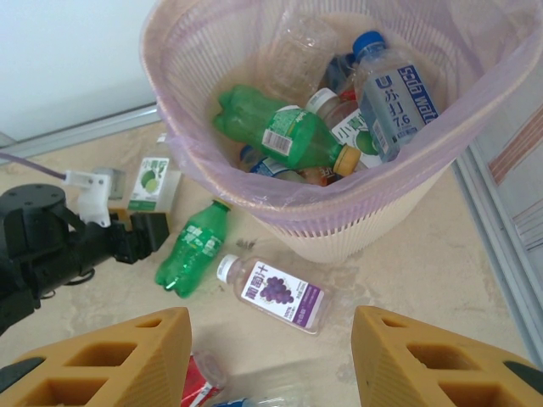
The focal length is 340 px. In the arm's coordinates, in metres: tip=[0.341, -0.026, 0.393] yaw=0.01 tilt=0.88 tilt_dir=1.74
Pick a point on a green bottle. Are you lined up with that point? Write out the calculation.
Green bottle: pixel (291, 135)
Where the gripper would land if lowered straight down: (328, 337)
Error right in the image ≈ -0.016 m
Error up in the image ≈ 0.182 m
Image right, in the arm's axes = (cos(yaw), sin(yaw)) = (cos(0.01), sin(0.01)) = (1.000, 0.010)
Image up, in the arm's axes = (-sin(yaw), cos(yaw)) = (-0.010, 1.000)
Move = error right × image right + error up × image up = -0.016 × (1.000, 0.010) + 0.182 × (-0.010, 1.000) = (-0.018, 0.182) m
Target = tip + move = (0.341, -0.026) + (-0.018, 0.182) = (0.323, 0.156) m
Distance to move = √((-0.018)² + 0.182²) = 0.183 m
Lined up (within 0.02 m)? 0.183 ≥ 0.02, so no
